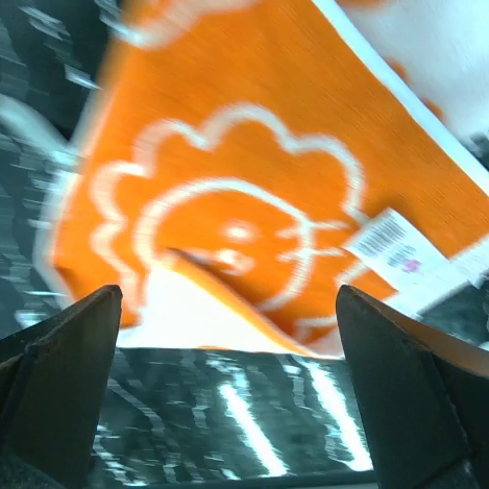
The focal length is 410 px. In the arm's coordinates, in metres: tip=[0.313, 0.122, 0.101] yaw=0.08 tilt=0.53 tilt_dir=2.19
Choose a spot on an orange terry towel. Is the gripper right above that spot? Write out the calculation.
Orange terry towel: at (264, 168)
Where the gripper would land: (272, 221)
Offset right in the image ≈ -0.005 m
Offset up in the image ≈ 0.028 m
Image right, in the arm's axes = (cos(yaw), sin(yaw)) = (cos(0.08), sin(0.08)) = (0.997, 0.080)
Image up, in the arm's axes = (-sin(yaw), cos(yaw)) = (-0.080, 0.997)
Move = offset right × image right + offset up × image up = -0.005 × (0.997, 0.080) + 0.028 × (-0.080, 0.997) = (-0.007, 0.028) m
New position = tip + move = (0.313, 0.122) + (-0.007, 0.028) = (0.306, 0.150) m
Distance to move = √((-0.007)² + 0.028²) = 0.029 m
Lined up (within 0.02 m)? 0.029 ≥ 0.02, so no
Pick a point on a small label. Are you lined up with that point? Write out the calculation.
Small label: at (389, 244)
Where the gripper would land: (272, 221)
Offset right in the image ≈ 0.061 m
Offset up in the image ≈ -0.008 m
Image right, in the arm's axes = (cos(yaw), sin(yaw)) = (cos(0.08), sin(0.08)) = (0.997, 0.080)
Image up, in the arm's axes = (-sin(yaw), cos(yaw)) = (-0.080, 0.997)
Move = offset right × image right + offset up × image up = 0.061 × (0.997, 0.080) + (-0.008) × (-0.080, 0.997) = (0.061, -0.003) m
New position = tip + move = (0.313, 0.122) + (0.061, -0.003) = (0.374, 0.119) m
Distance to move = √(0.061² + (-0.003)²) = 0.061 m
Lined up (within 0.02 m)? 0.061 ≥ 0.02, so no
